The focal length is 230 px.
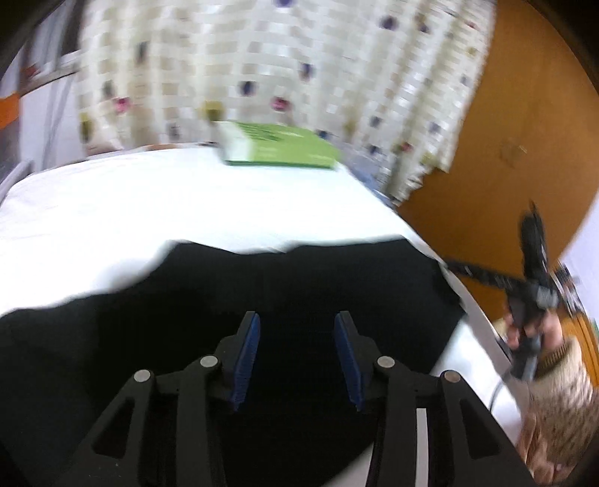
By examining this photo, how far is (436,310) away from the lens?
248 millimetres

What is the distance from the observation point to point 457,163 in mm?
721

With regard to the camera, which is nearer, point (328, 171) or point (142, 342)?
point (142, 342)

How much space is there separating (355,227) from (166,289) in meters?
0.265

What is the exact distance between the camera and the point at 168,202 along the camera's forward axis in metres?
0.252

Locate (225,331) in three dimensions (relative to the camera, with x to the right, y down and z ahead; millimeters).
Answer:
(-53, 56, 163)

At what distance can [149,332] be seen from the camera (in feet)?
0.455

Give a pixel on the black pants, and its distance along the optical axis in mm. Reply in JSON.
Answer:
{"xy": [262, 299], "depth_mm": 194}

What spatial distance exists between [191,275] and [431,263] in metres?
0.330

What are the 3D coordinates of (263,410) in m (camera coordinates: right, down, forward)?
(-0.022, 0.102, 0.129)

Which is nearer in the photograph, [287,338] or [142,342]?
[142,342]

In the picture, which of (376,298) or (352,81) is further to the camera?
(352,81)

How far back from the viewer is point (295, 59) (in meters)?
0.423

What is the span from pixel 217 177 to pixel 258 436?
0.327m

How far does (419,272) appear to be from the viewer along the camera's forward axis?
29.0 centimetres

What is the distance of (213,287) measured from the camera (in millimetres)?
186

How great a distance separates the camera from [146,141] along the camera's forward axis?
403 millimetres

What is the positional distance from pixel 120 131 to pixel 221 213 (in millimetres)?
358
